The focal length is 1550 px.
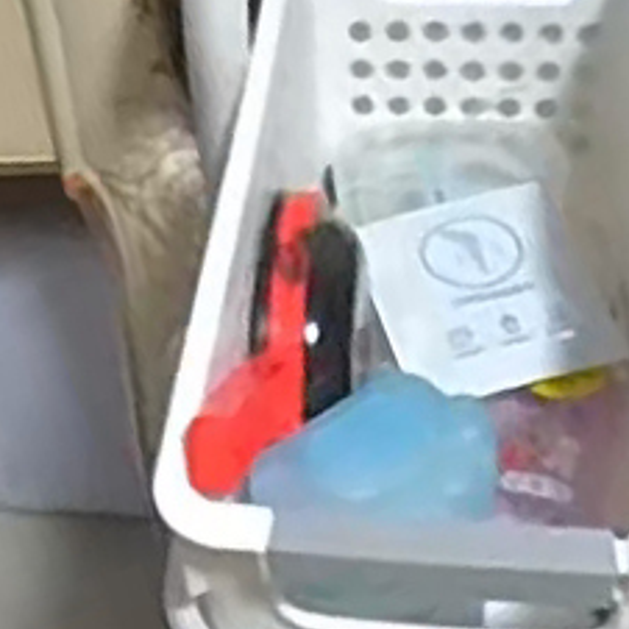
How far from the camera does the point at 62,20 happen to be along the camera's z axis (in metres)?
0.790

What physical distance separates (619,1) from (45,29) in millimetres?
363

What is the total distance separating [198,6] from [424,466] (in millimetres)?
152

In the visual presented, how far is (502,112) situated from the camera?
56.7cm

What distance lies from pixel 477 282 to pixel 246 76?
109 millimetres

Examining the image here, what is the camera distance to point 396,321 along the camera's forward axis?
499 mm

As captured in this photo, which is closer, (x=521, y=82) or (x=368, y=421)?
(x=368, y=421)

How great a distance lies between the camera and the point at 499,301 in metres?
0.497

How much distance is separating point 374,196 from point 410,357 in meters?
0.086

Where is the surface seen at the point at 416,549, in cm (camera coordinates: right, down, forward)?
(2.2, 5.0, 33.4)

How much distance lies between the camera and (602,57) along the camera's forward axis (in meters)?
0.551

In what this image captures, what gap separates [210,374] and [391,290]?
15.1cm

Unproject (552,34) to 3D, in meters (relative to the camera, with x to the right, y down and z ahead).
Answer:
(0.084, -0.098, 0.546)

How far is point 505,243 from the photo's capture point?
0.512 m

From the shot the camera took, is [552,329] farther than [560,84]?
No

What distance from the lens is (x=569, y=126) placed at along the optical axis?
0.575m

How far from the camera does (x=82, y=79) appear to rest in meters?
0.814

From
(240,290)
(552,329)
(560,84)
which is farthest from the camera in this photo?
(560,84)

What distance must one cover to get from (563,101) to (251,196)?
0.184 metres

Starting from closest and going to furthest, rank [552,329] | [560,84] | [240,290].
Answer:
1. [240,290]
2. [552,329]
3. [560,84]

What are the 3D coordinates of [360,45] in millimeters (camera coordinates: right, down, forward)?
(17, -97, 558)

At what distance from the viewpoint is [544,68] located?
1.819 feet
